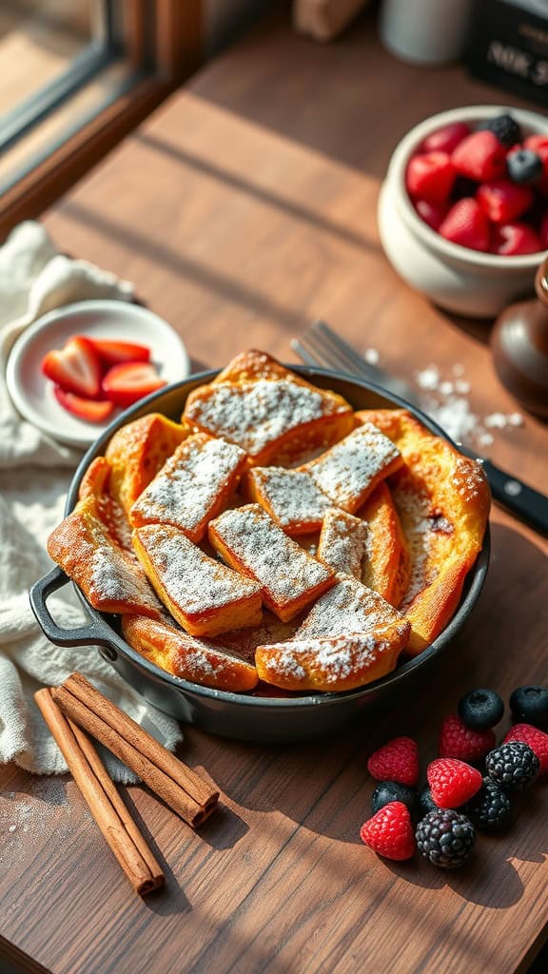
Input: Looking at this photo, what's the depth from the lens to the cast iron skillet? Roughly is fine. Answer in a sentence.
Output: Along the camera's viewing axis, the cast iron skillet is 0.69 m out.
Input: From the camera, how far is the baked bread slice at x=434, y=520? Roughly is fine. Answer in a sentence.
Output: The camera sees the baked bread slice at x=434, y=520 at a depth of 0.76 m.
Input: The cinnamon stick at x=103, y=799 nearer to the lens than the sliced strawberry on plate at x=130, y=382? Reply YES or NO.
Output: YES
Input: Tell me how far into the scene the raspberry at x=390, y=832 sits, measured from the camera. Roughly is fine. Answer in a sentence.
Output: From the viewpoint of this photo, the raspberry at x=390, y=832 is 0.70 m away.
